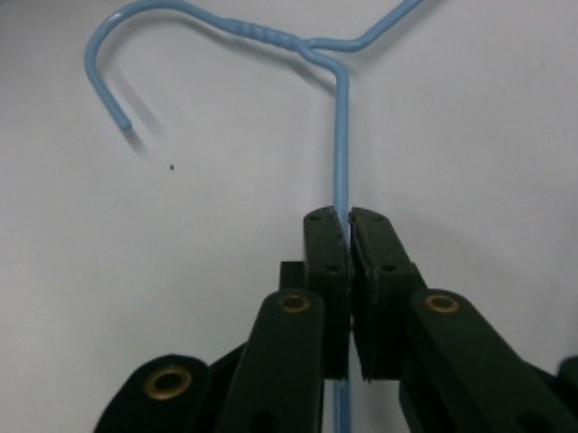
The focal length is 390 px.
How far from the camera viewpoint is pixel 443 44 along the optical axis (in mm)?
136

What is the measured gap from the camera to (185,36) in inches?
6.15

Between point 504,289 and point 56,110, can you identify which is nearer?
point 504,289

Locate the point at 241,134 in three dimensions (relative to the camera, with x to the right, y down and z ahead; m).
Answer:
(-0.016, -0.029, 0.138)

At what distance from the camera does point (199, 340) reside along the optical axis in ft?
0.39

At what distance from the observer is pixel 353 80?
5.41 inches

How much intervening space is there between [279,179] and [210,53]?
61mm

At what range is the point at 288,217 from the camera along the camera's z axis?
0.411 ft

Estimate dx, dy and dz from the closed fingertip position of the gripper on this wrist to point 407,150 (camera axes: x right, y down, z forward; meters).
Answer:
(0.024, -0.028, 0.014)

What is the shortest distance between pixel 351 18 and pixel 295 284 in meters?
0.11

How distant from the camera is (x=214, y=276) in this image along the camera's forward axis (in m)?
0.12

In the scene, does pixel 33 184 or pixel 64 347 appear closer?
pixel 64 347

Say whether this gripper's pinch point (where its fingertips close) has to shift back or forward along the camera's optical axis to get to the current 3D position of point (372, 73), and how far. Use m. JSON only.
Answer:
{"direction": "forward", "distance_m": 0.025}

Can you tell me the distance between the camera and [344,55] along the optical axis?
0.463ft

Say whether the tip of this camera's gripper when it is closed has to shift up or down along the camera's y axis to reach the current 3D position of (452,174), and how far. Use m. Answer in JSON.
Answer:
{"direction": "up", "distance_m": 0.020}

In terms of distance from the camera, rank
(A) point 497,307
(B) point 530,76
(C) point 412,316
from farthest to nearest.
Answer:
(B) point 530,76, (A) point 497,307, (C) point 412,316

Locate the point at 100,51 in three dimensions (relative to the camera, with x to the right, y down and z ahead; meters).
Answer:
(-0.076, -0.067, 0.161)

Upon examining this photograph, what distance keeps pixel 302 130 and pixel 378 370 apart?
8.5 cm

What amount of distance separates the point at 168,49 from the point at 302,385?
0.476 ft

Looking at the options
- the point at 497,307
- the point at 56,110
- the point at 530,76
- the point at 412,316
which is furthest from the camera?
the point at 56,110

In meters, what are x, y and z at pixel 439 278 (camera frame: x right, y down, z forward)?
(0.044, 0.018, 0.112)

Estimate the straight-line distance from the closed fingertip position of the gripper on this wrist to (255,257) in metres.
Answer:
0.03

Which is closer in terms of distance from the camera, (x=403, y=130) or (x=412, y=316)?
(x=412, y=316)

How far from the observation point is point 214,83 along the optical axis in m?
0.15

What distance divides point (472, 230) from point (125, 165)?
0.12m

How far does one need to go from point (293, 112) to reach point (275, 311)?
0.292 ft

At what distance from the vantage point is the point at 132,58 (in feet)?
0.52
